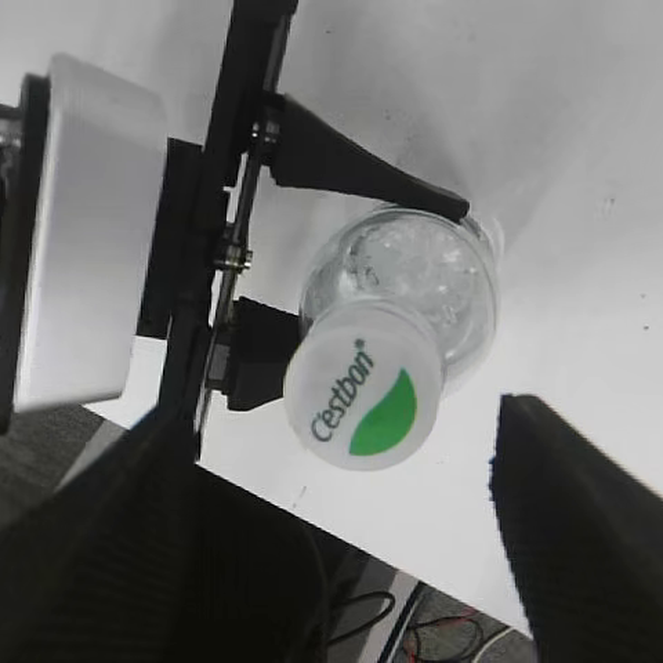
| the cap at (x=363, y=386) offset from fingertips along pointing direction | 1.6 centimetres. |
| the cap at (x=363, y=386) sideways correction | 0.4 centimetres to the right. |
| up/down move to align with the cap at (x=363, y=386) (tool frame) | 0.3 centimetres up. |
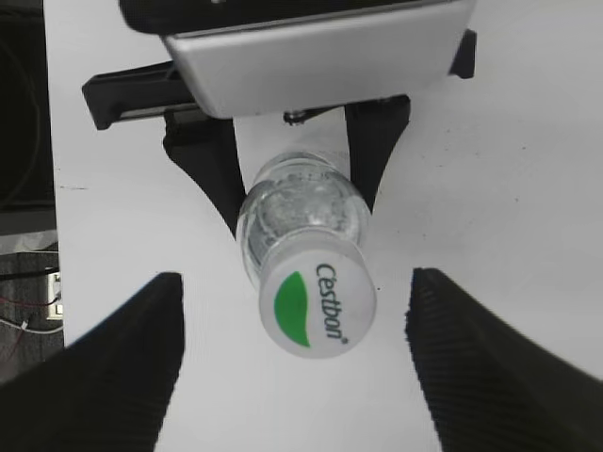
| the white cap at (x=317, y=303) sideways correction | 0.5 centimetres to the right. |
